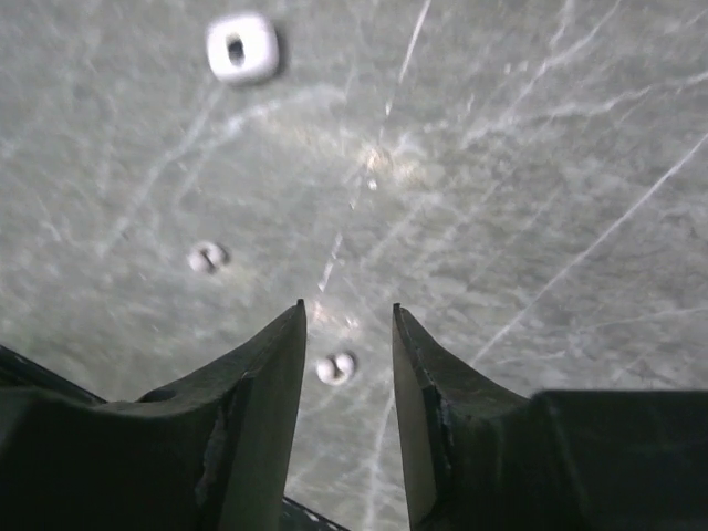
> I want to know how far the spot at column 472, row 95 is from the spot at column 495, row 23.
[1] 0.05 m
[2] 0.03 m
[1] 0.05 m
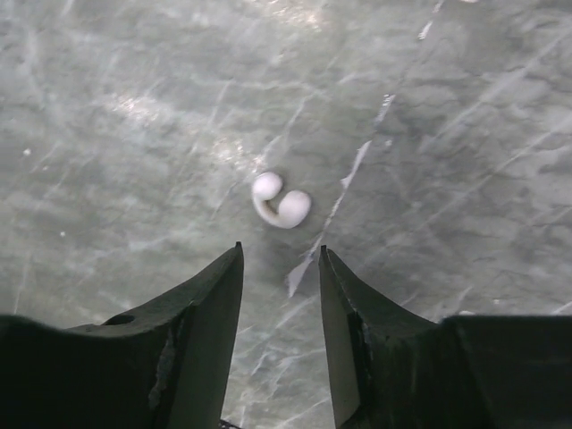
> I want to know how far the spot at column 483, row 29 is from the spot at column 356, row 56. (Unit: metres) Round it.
0.05 m
